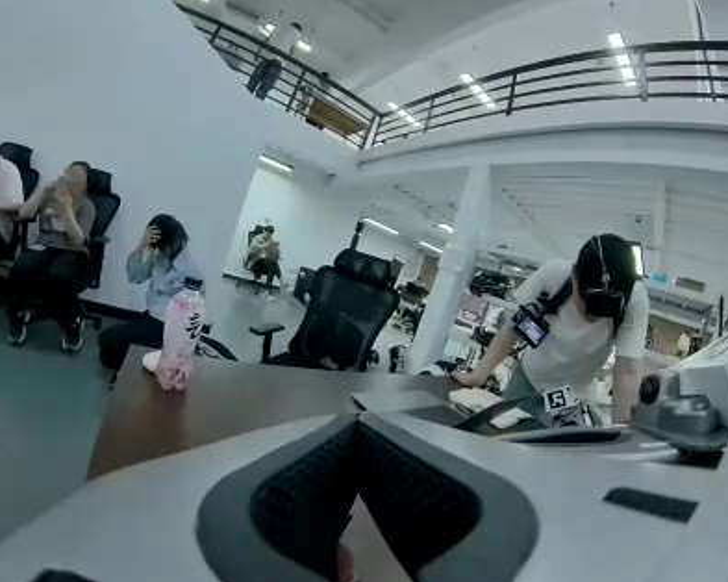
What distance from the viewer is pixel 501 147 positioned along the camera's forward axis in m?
2.364

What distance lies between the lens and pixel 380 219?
6.052 metres

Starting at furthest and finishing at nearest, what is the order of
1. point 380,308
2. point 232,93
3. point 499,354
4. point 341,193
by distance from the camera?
point 341,193, point 232,93, point 380,308, point 499,354

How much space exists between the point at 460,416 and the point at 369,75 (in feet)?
21.950

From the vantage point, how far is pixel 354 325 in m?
1.568

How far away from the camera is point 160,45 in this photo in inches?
56.31

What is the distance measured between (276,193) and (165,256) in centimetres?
380.3

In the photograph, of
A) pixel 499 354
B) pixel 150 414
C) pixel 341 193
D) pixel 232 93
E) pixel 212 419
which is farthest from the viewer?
pixel 341 193

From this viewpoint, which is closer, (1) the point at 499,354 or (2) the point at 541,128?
(1) the point at 499,354

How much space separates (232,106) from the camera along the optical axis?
1957 mm

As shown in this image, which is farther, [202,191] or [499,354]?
[202,191]

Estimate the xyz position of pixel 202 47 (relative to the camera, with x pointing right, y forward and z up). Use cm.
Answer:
(-133.0, 163.5, 202.1)

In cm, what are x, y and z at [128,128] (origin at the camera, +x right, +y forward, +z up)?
(-177.8, 152.1, 121.6)

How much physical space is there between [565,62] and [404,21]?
3.772 meters

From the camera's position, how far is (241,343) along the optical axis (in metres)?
2.718

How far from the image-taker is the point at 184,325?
1.392ft

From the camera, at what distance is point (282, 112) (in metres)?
3.493

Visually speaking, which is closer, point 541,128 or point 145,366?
point 145,366

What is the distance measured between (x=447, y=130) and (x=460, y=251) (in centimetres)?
148.6

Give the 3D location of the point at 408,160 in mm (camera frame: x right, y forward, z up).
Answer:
(580, 3352, 1676)

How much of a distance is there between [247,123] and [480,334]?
2836 millimetres

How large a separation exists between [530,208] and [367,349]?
139.05 inches

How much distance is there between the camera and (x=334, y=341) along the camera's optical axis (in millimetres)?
1567
